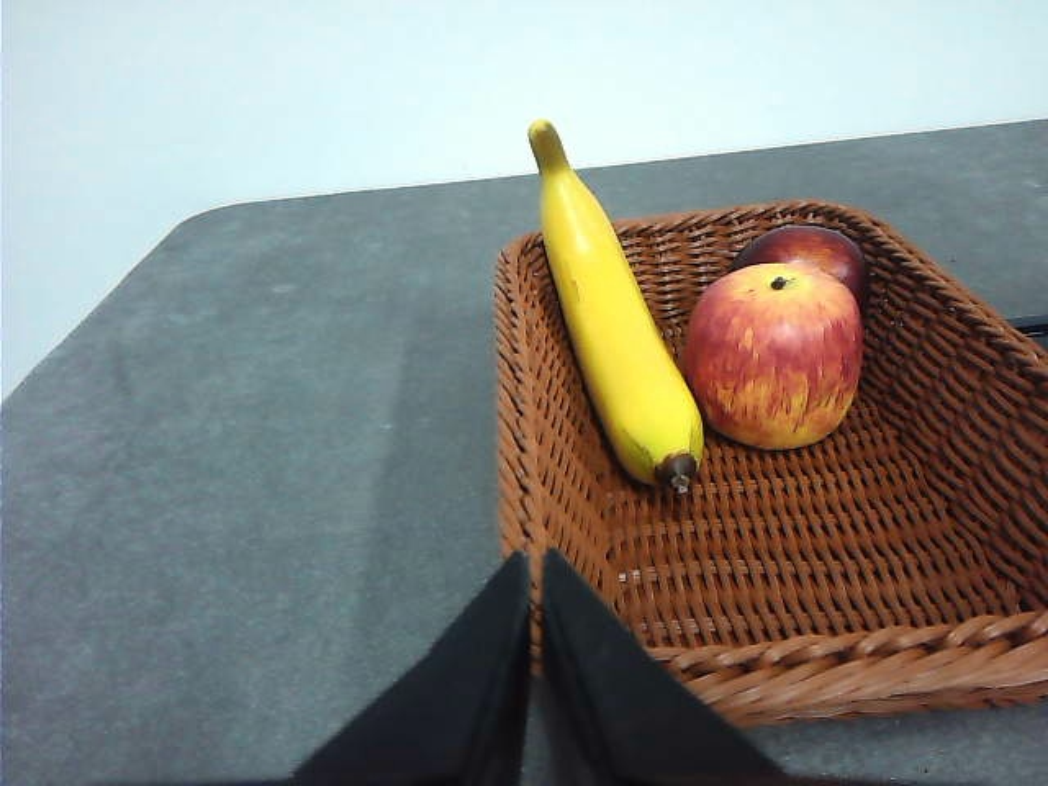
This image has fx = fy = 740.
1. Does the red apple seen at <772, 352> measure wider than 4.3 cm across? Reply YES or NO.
YES
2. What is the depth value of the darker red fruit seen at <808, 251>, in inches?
13.0 in
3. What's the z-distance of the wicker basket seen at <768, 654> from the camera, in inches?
7.0 in
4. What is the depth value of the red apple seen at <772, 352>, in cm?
28.0 cm
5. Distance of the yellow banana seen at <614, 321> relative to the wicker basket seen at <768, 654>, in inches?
7.0 in
